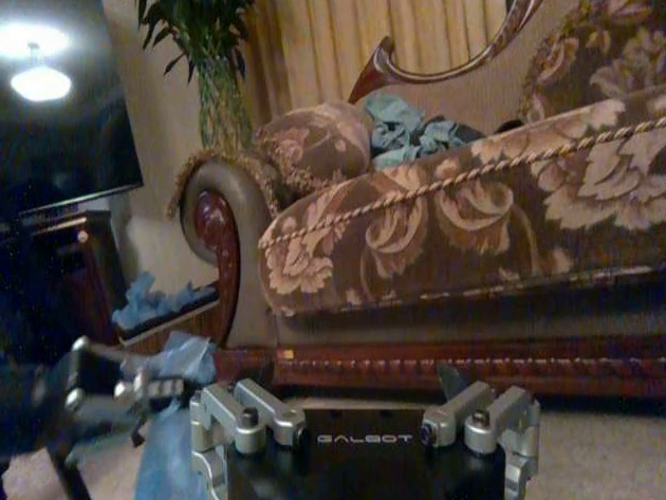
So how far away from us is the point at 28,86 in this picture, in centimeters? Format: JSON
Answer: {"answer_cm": 183.3}
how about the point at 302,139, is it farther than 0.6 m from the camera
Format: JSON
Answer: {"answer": true}
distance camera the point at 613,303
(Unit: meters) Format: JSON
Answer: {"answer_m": 0.615}
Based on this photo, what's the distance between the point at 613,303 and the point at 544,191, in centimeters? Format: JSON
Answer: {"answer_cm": 21.6}
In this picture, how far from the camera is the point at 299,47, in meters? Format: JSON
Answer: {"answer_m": 2.503}
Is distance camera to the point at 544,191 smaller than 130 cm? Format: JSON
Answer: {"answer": true}
